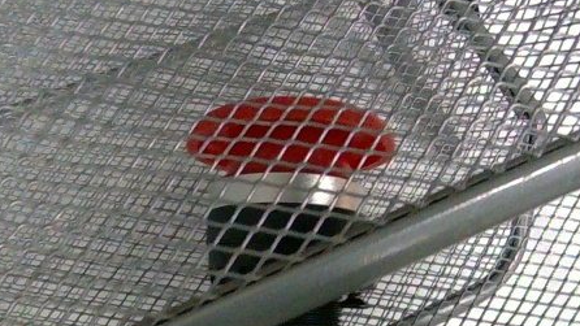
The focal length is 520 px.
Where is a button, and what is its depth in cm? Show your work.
Location: (290, 137)
Opposite edges: (190, 134), (393, 138)
Size in pixels = √((393 - 190)² + (138 - 134)²) = 203 px
Physical size ≈ 3.3 cm
Distance = focal length · physical size / size in pixels = 520 · 3.3 / 203 = 8.5 cm
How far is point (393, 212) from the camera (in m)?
0.077
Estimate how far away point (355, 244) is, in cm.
7.6
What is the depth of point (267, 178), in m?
0.081
